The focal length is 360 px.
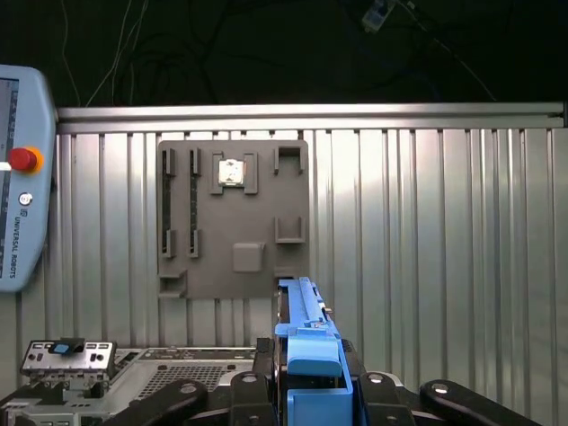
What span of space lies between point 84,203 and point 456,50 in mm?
1416

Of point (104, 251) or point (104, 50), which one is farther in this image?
point (104, 50)

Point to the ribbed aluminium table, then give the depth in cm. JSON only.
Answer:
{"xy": [429, 230], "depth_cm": 50.4}

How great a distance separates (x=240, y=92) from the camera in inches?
53.01

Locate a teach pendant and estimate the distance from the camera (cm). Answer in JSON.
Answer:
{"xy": [20, 212], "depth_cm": 45.9}

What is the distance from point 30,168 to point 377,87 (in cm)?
121.1

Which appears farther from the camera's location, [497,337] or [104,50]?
[104,50]

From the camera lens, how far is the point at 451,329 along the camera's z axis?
1.642 ft

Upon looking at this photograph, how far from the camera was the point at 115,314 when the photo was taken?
49.5 cm

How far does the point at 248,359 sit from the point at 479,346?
0.33 meters

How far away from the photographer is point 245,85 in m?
1.35

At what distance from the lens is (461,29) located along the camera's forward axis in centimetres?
135.7

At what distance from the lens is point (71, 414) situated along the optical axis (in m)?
0.32

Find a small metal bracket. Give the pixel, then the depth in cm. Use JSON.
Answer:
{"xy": [67, 357], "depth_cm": 36.2}

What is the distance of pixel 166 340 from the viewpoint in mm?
493

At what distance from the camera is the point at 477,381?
1.637 ft

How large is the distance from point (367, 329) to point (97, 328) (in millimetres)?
380

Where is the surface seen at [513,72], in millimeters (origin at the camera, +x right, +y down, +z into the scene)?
(889, -544, 1363)

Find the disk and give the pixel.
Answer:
(304, 323)

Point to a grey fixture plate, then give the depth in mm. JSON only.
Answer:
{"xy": [232, 221], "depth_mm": 489}

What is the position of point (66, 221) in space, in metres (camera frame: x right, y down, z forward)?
(-0.305, 0.012, 0.496)

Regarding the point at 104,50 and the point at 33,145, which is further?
the point at 104,50
